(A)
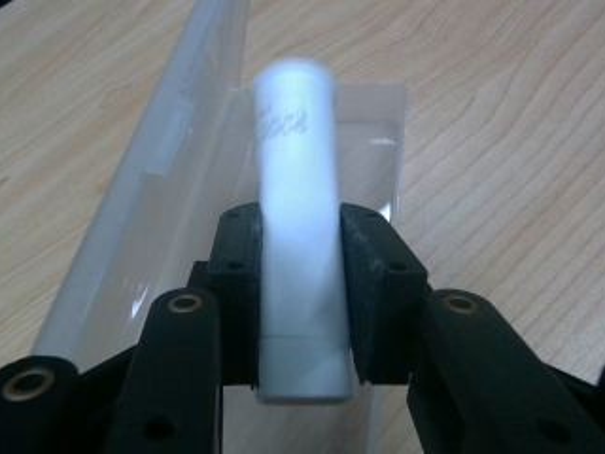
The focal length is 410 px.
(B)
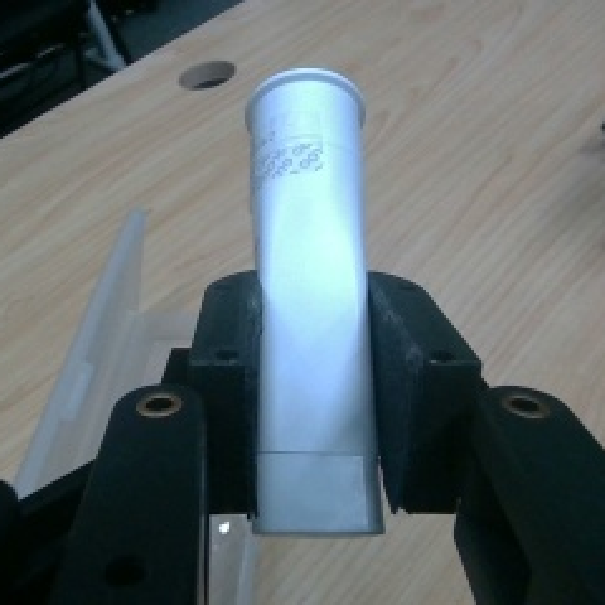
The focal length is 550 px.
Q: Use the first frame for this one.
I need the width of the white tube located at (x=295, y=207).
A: Somewhere near 1.8 cm.
